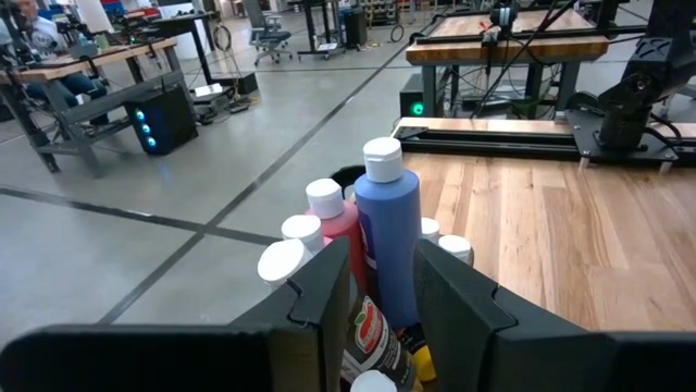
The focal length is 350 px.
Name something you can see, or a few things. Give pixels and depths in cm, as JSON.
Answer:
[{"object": "printed label", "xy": [368, 338], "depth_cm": 20.8}]

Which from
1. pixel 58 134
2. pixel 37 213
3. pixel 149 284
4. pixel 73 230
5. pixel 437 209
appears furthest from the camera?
pixel 58 134

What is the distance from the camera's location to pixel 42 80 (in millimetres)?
2390

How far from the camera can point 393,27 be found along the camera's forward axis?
20.524 feet

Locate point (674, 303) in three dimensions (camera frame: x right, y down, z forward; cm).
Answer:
(32.0, 10.3, 34.4)

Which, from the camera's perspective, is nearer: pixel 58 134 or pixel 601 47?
pixel 601 47

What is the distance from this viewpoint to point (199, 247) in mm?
1903

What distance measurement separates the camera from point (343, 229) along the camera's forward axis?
0.274 m

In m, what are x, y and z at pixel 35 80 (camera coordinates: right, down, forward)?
(-2.172, -0.820, 2.404)

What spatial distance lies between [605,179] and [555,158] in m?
0.086

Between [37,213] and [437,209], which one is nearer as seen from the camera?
[437,209]

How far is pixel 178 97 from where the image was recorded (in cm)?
314.7

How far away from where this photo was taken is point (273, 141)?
10.080 feet

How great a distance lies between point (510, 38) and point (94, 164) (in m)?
3.165

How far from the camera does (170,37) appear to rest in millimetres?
3301

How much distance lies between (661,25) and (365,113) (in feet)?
9.795

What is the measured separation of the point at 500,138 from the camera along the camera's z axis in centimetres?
67.0

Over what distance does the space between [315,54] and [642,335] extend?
6.222m
